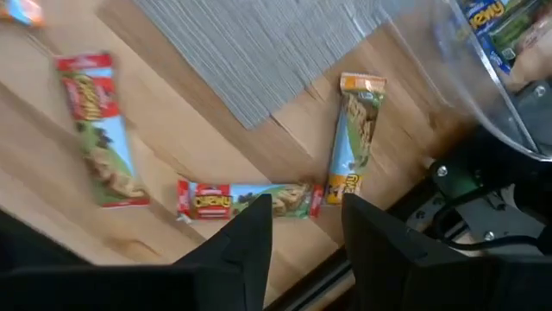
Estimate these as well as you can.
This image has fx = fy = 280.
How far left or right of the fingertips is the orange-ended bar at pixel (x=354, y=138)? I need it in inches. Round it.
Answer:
2 inches right
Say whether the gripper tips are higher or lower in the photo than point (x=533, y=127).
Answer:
Lower
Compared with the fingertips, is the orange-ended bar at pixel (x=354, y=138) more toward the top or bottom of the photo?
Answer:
Top
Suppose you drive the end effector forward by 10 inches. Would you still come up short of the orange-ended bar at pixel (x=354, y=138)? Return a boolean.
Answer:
False
